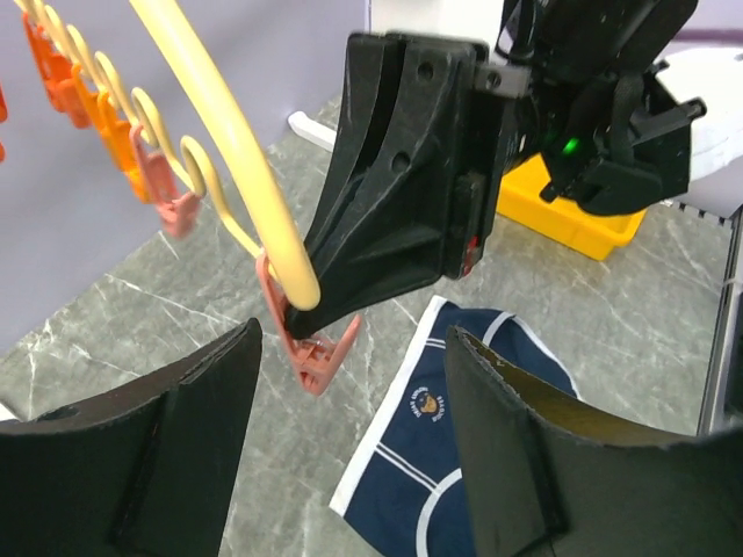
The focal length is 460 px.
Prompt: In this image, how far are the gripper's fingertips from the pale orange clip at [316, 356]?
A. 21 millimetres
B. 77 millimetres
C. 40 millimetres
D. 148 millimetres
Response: C

